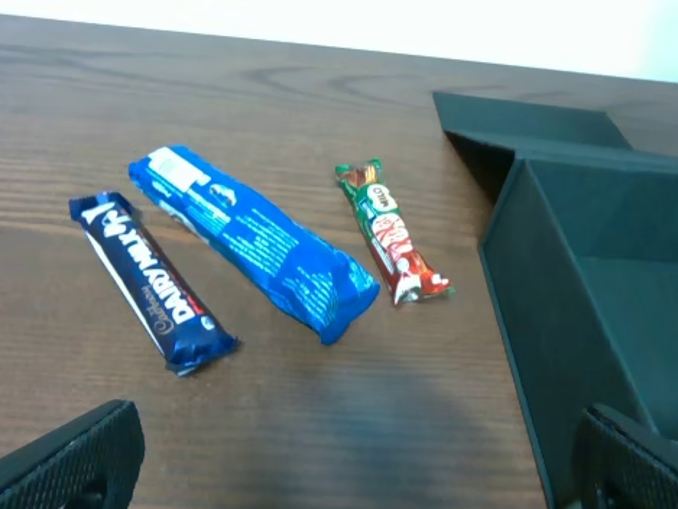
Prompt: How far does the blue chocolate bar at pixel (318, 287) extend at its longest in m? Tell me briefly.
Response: close to 0.166 metres

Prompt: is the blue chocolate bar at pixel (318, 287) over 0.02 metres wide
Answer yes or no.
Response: yes

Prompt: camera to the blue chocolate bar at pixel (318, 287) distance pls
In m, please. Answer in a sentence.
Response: The camera is 0.256 metres from the blue chocolate bar at pixel (318, 287).

